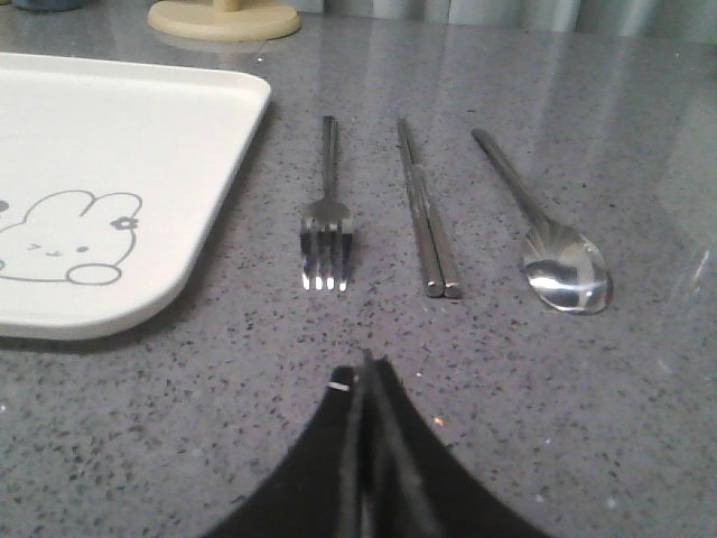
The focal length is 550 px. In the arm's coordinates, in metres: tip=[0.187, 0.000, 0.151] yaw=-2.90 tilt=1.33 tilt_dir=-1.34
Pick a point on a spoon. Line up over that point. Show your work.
Spoon: pixel (549, 235)
Going straight down, the gripper lands at: (364, 532)
Offset right in the picture: about 0.091 m
Offset up in the picture: about 0.147 m
Picture right, in the arm's axes = (cos(yaw), sin(yaw)) = (cos(-2.90), sin(-2.90)) = (-0.971, -0.239)
Picture up, in the arm's axes = (-sin(yaw), cos(yaw)) = (0.239, -0.971)
Move = offset right * picture right + offset up * picture up = 0.091 * (-0.971, -0.239) + 0.147 * (0.239, -0.971) = (-0.053, -0.164) m
New position = tip + move = (0.187, 0.000) + (-0.053, -0.164) = (0.134, -0.164) m
Length of the move = sqrt((-0.053)^2 + (-0.164)^2) = 0.172 m
Lined up already (within 0.02 m)? 0.172 >= 0.02, so no
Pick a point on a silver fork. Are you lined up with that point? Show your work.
Silver fork: pixel (327, 214)
Going straight down, the gripper lands at: (364, 532)
Offset right in the picture: about -0.015 m
Offset up in the picture: about 0.132 m
Picture right, in the arm's axes = (cos(yaw), sin(yaw)) = (cos(-2.90), sin(-2.90)) = (-0.971, -0.239)
Picture up, in the arm's axes = (-sin(yaw), cos(yaw)) = (0.239, -0.971)
Move = offset right * picture right + offset up * picture up = -0.015 * (-0.971, -0.239) + 0.132 * (0.239, -0.971) = (0.046, -0.125) m
New position = tip + move = (0.187, 0.000) + (0.046, -0.125) = (0.233, -0.125) m
Length of the move = sqrt(0.046^2 + (-0.125)^2) = 0.133 m
Lined up (within 0.02 m)? 0.133 >= 0.02, so no
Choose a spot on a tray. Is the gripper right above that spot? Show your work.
Tray: pixel (91, 181)
Going straight down, the gripper lands at: (364, 532)
Offset right in the picture: about -0.134 m
Offset up in the picture: about 0.173 m
Picture right, in the arm's axes = (cos(yaw), sin(yaw)) = (cos(-2.90), sin(-2.90)) = (-0.971, -0.239)
Picture up, in the arm's axes = (-sin(yaw), cos(yaw)) = (0.239, -0.971)
Move = offset right * picture right + offset up * picture up = -0.134 * (-0.971, -0.239) + 0.173 * (0.239, -0.971) = (0.171, -0.136) m
New position = tip + move = (0.187, 0.000) + (0.171, -0.136) = (0.358, -0.136) m
Length of the move = sqrt(0.171^2 + (-0.136)^2) = 0.218 m
Lined up (within 0.02 m)? 0.218 >= 0.02, so no
